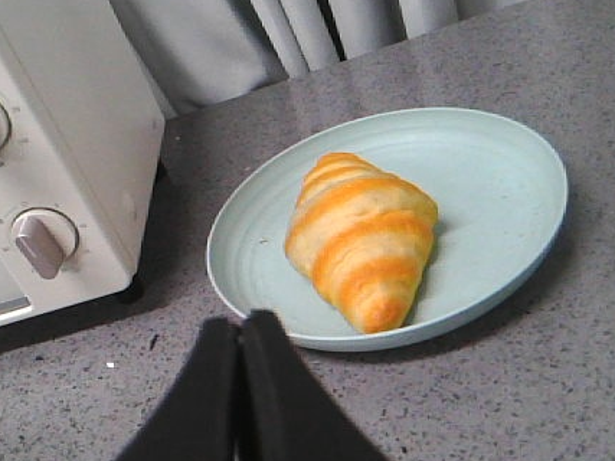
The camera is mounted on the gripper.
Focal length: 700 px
Operator: Once the photo is flipped top to bottom, which side of the frame holds the pale green plate at x=499, y=192, right or left?
A) left B) right
Robot: B
Operator: If the gripper's shell got scuffed by the bread at x=362, y=238, which side, right or left in the camera's view, would the scuff most likely be on?
A) right B) left
Robot: A
